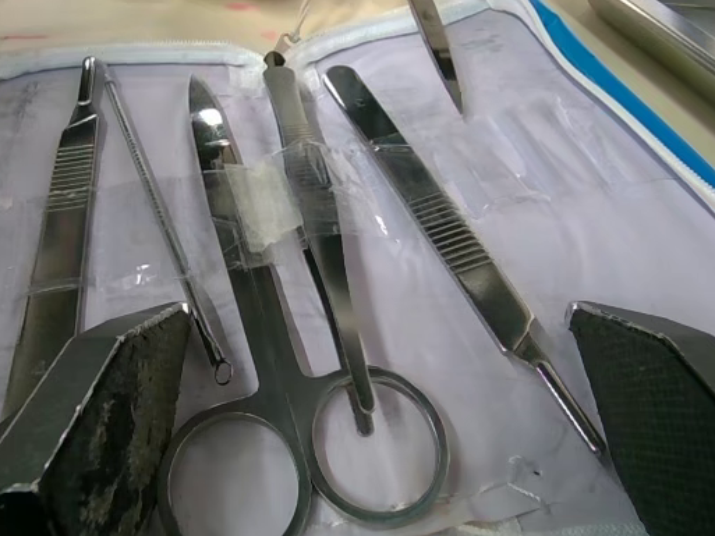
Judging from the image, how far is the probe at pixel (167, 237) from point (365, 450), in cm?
6.2
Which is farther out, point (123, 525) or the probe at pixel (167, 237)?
probe at pixel (167, 237)
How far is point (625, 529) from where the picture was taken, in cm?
8.3
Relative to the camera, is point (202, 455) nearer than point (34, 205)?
Yep.
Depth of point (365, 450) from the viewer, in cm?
9.1
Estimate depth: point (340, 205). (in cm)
12.3
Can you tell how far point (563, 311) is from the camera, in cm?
10.9
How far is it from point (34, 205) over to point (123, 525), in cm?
8.3
